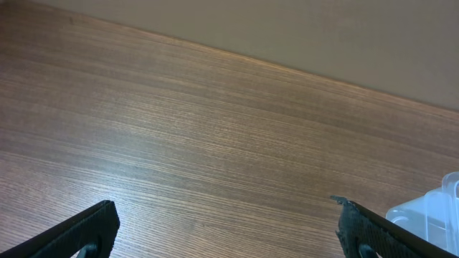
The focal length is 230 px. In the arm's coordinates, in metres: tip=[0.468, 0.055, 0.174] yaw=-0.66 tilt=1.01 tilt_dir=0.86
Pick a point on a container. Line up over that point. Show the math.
Container: at (426, 216)
Going straight down, the gripper lands at: (214, 250)
Error right in the picture ≈ 0.246 m
Error up in the picture ≈ 0.037 m
Picture right, in the arm's axes = (cos(yaw), sin(yaw)) = (cos(-0.66), sin(-0.66)) = (0.790, -0.613)
Picture up, in the arm's axes = (-sin(yaw), cos(yaw)) = (0.613, 0.790)
Move = error right · picture right + error up · picture up = 0.246 · (0.790, -0.613) + 0.037 · (0.613, 0.790) = (0.217, -0.122) m
New position = tip + move = (0.468, 0.055) + (0.217, -0.122) = (0.685, -0.067) m
Distance to move = √(0.217² + (-0.122)²) = 0.249 m
Lined up to begin with (within 0.02 m)? 0.249 ≥ 0.02, so no
